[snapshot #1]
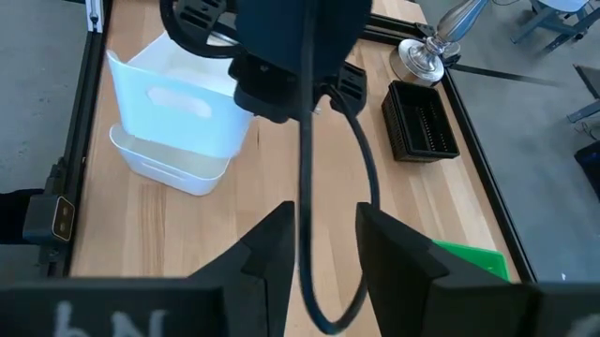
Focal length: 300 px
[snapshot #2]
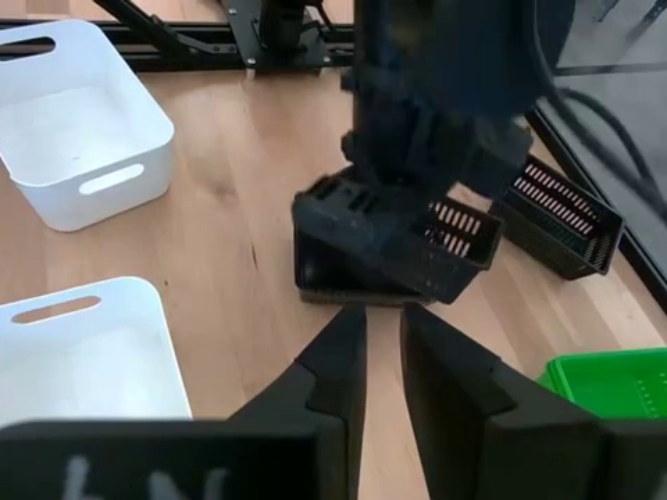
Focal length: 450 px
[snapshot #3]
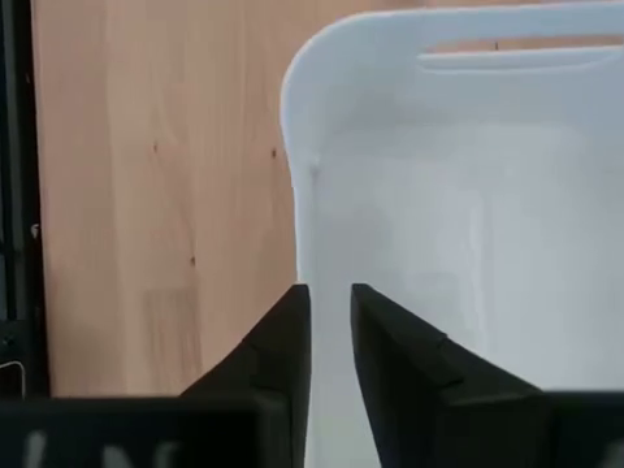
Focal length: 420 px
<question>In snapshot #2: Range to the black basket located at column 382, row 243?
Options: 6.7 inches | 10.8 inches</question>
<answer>10.8 inches</answer>
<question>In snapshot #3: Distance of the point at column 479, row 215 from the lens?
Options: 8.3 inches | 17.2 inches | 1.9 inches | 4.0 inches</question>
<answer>8.3 inches</answer>
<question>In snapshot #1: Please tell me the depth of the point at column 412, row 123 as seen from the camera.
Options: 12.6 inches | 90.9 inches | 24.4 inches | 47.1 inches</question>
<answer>24.4 inches</answer>
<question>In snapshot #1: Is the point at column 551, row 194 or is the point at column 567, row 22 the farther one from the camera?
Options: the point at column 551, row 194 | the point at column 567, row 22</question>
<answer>the point at column 567, row 22</answer>
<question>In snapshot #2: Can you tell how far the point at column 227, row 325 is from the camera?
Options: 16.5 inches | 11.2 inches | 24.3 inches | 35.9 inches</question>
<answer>16.5 inches</answer>
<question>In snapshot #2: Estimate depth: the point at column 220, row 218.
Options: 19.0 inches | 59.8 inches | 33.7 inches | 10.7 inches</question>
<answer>19.0 inches</answer>
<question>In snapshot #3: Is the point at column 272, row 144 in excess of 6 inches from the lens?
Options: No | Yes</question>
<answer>Yes</answer>
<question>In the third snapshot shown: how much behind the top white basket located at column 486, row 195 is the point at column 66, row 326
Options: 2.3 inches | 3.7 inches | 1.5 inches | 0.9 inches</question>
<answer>1.5 inches</answer>
